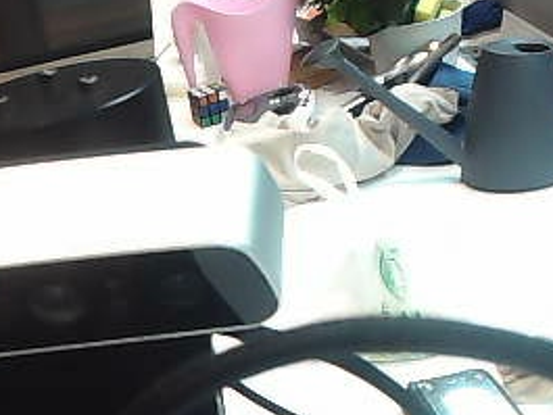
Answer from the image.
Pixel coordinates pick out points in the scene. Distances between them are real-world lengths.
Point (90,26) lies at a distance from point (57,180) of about 4.70 m.
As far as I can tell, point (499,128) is 1.27 m from the camera.
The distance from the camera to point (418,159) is 1.42 m.
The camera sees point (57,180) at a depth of 0.15 m.
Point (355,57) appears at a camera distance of 1.67 m.
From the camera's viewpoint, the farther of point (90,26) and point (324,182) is point (90,26).
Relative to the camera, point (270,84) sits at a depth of 1.72 m.
